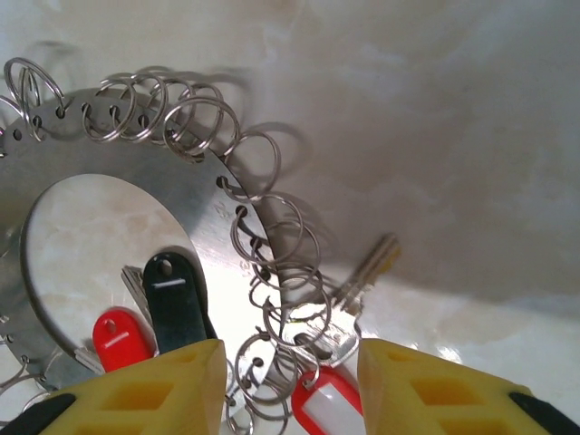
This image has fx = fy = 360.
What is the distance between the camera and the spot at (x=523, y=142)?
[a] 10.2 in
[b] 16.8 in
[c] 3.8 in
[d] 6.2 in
c
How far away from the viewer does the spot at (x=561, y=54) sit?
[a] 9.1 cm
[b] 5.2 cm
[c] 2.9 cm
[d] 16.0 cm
a
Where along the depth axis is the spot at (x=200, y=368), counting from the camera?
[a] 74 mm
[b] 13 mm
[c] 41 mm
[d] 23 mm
a
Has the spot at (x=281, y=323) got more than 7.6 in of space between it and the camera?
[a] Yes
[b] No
b
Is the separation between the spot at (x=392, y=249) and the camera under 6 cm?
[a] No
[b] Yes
a
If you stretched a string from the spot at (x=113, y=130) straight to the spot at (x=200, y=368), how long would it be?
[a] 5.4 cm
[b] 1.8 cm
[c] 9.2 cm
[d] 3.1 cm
c
